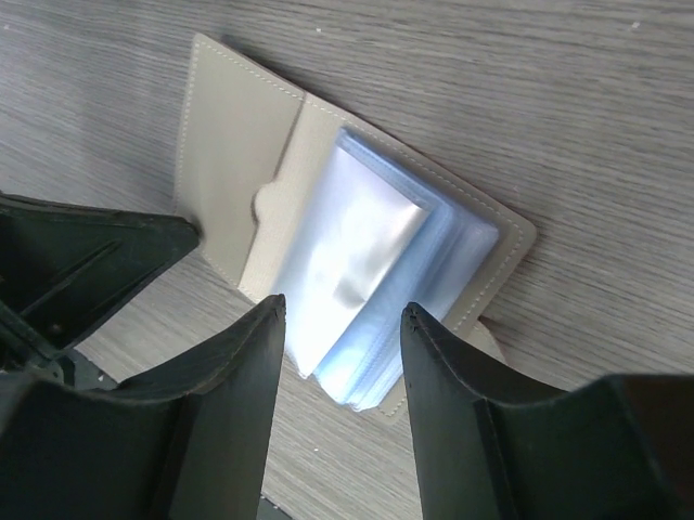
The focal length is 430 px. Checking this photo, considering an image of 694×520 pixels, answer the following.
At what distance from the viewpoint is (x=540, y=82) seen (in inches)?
5.18

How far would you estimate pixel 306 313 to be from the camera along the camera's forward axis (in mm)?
179

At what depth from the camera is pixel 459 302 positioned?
0.530 feet

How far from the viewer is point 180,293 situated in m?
0.245

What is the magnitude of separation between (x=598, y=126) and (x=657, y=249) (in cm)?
4.1

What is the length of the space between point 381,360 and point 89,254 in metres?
0.134

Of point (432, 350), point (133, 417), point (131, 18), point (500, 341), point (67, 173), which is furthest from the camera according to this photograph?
point (67, 173)

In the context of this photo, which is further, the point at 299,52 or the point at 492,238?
the point at 299,52

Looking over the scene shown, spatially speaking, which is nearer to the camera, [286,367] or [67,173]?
[286,367]

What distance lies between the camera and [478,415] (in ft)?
0.201

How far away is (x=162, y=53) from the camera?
0.208 m

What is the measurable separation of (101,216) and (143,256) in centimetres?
2.6

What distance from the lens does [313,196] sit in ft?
0.565

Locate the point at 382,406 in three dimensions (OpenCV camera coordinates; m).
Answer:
(0.015, 0.067, 0.192)

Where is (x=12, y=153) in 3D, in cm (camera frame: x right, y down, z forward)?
(-24.2, -7.7, 30.3)

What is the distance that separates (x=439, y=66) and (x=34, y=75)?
0.871 ft

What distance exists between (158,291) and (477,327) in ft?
0.620

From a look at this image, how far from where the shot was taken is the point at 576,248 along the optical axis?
13.8cm

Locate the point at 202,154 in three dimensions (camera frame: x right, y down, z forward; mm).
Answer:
(-71, -51, 204)

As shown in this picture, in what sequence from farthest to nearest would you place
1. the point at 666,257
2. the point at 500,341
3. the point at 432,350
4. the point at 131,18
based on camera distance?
the point at 131,18 → the point at 500,341 → the point at 666,257 → the point at 432,350

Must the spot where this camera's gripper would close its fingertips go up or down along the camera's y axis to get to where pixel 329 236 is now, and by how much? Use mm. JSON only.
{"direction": "up", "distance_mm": 27}

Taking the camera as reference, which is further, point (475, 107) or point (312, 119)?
point (312, 119)

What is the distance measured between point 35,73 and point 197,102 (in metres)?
0.152

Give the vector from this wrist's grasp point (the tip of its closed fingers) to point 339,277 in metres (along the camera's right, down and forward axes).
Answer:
(-0.001, -0.011, 0.016)

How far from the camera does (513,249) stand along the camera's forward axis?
0.484 feet

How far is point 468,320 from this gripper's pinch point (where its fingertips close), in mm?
51

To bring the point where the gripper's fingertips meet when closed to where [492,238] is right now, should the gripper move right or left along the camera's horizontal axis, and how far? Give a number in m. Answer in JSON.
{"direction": "right", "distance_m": 0.052}
